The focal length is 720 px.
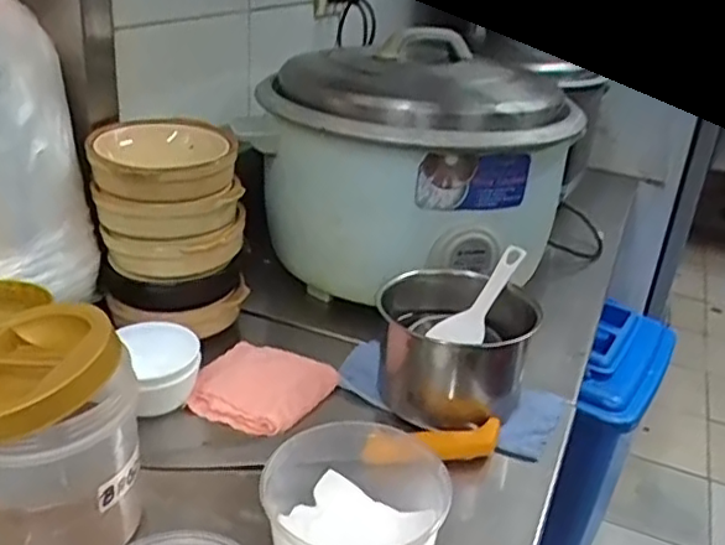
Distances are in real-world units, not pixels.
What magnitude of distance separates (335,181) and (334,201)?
0.100 feet

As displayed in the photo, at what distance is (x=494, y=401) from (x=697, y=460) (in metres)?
1.805

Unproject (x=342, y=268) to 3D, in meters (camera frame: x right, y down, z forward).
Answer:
(-0.028, -0.006, 0.974)

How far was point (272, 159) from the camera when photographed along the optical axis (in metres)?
0.949

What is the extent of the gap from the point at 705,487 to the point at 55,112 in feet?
7.248

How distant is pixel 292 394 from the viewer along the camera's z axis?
77.2 centimetres

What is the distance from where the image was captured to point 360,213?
0.909m

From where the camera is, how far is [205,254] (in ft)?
2.622

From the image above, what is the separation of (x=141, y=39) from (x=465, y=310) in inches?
30.56

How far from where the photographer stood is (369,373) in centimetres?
82.6

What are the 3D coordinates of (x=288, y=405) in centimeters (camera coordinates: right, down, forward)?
(-7.7, 14.0, 75.4)

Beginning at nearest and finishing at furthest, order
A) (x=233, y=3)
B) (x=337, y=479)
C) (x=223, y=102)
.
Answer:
(x=337, y=479) < (x=233, y=3) < (x=223, y=102)

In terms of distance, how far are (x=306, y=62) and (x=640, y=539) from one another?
1.617 metres

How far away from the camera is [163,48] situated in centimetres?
121.1

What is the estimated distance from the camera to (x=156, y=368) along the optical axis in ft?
2.562

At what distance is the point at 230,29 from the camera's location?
3.566 feet

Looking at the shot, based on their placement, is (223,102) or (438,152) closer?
(438,152)

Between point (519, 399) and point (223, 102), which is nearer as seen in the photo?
point (519, 399)

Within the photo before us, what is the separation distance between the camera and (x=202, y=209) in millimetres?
809

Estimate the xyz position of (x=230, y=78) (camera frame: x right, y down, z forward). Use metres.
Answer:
(-0.208, -0.306, 1.133)

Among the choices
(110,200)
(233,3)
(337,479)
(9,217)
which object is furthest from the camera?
(233,3)

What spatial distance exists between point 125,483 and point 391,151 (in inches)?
17.40

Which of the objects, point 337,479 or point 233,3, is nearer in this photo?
point 337,479
